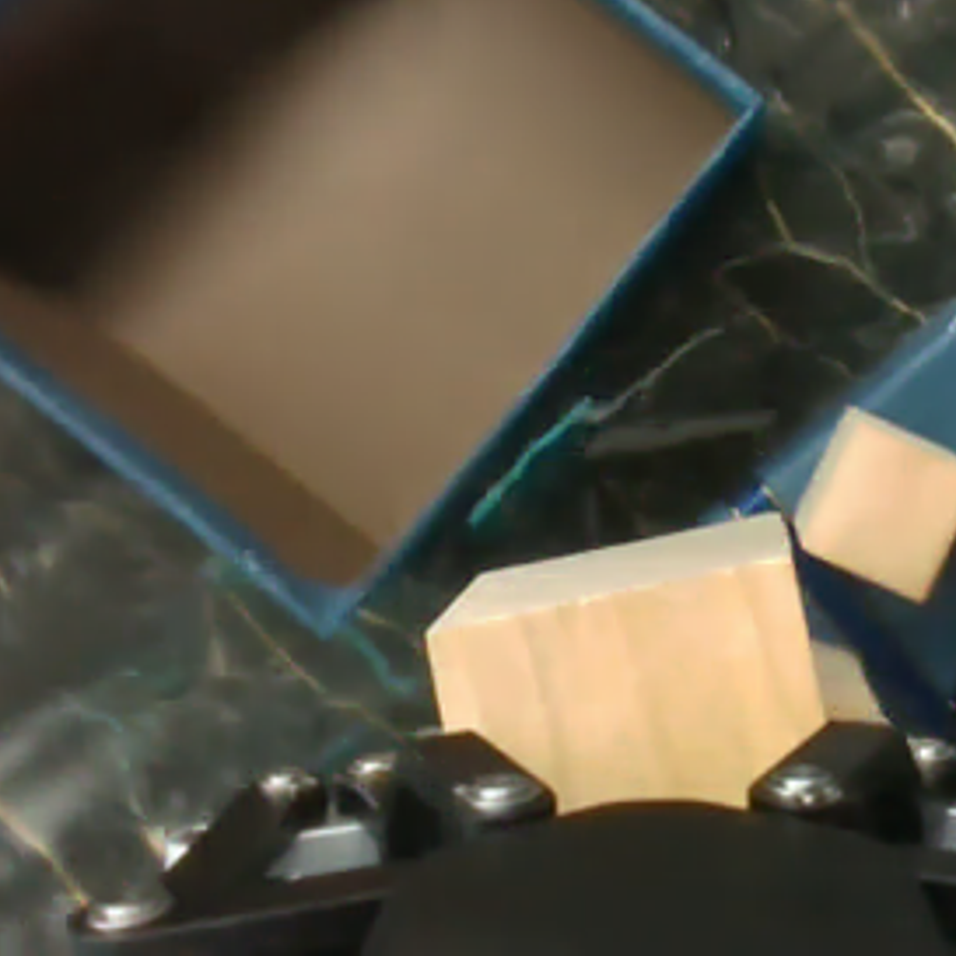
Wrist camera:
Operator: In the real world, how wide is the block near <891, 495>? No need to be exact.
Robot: 3 cm
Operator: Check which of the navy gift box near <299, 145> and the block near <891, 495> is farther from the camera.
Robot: The navy gift box
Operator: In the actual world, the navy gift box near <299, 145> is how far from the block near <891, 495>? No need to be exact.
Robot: 17 cm
